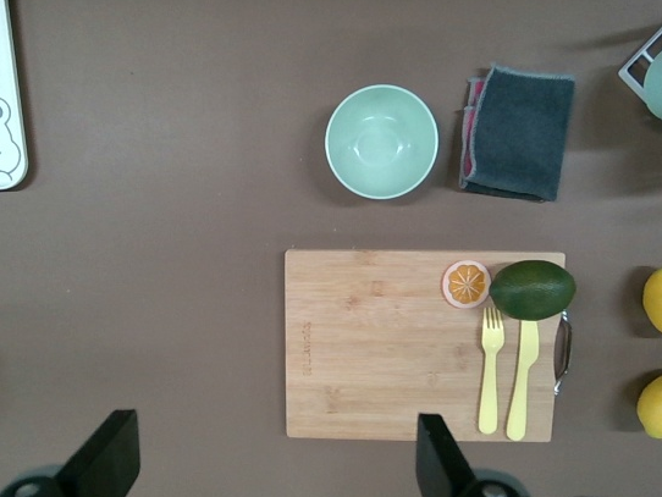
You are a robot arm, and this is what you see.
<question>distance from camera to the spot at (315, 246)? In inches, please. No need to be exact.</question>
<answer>23in</answer>
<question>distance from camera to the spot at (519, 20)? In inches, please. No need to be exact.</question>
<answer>21in</answer>
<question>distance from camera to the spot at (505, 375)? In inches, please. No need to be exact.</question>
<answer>23in</answer>
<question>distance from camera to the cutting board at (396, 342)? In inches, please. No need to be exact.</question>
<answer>23in</answer>
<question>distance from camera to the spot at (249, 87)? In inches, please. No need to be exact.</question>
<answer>22in</answer>
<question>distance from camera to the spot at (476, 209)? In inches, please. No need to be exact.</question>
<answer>22in</answer>
